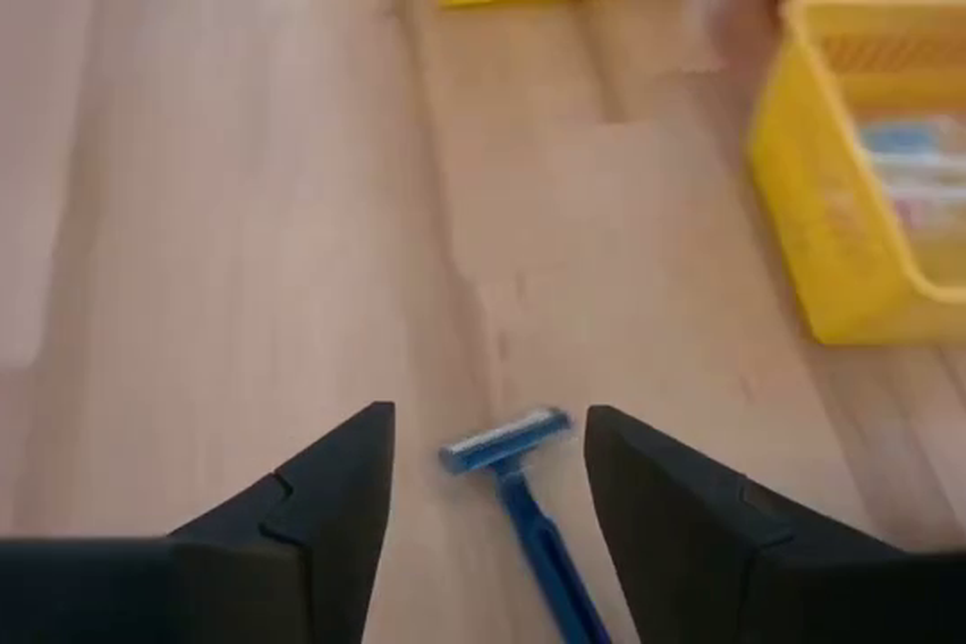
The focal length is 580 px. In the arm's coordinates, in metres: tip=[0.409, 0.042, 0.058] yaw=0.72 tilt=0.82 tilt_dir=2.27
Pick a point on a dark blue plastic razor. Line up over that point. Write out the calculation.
Dark blue plastic razor: pixel (521, 476)
Going straight down, the gripper lands at: (475, 492)
Gap right in the image: about 0.014 m
Gap up in the image: about 0.004 m
Image right, in the arm's axes = (cos(yaw), sin(yaw)) = (cos(0.72), sin(0.72)) = (0.752, 0.659)
Image up, in the arm's axes = (-sin(yaw), cos(yaw)) = (-0.659, 0.752)
Move = gap right * image right + gap up * image up = 0.014 * (0.752, 0.659) + 0.004 * (-0.659, 0.752) = (0.008, 0.012) m
New position = tip + move = (0.409, 0.042) + (0.008, 0.012) = (0.417, 0.054) m
Length of the move = sqrt(0.008^2 + 0.012^2) = 0.014 m
Lined up to begin with (within 0.02 m)? 0.014 < 0.02, so yes
